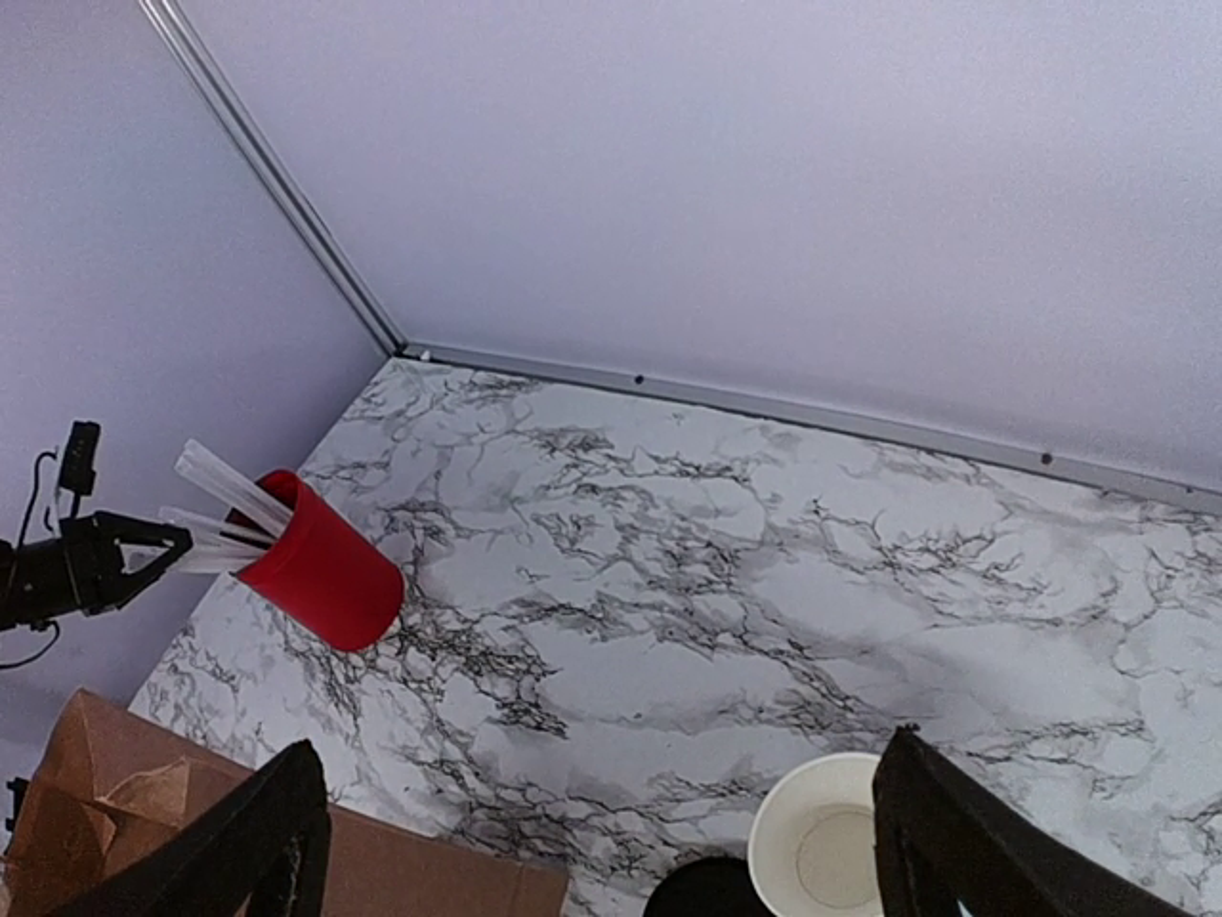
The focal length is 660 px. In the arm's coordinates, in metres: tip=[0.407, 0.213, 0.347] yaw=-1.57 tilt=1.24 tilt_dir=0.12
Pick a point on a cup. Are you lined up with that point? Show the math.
Cup: at (812, 831)
Where the gripper would land if it went straight down: (774, 890)
Gap right in the image: about 0.019 m
Gap up in the image: about 0.036 m
Image right, in the arm's axes = (cos(yaw), sin(yaw)) = (cos(-1.57), sin(-1.57)) = (0.001, -1.000)
Image up, in the arm's axes = (-sin(yaw), cos(yaw)) = (1.000, 0.001)
Move = gap right * image right + gap up * image up = 0.019 * (0.001, -1.000) + 0.036 * (1.000, 0.001) = (0.036, -0.019) m
New position = tip + move = (0.407, 0.213) + (0.036, -0.019) = (0.443, 0.194) m
Distance to move = sqrt(0.036^2 + (-0.019)^2) = 0.041 m
Lined up (within 0.02 m)? 0.041 >= 0.02, so no
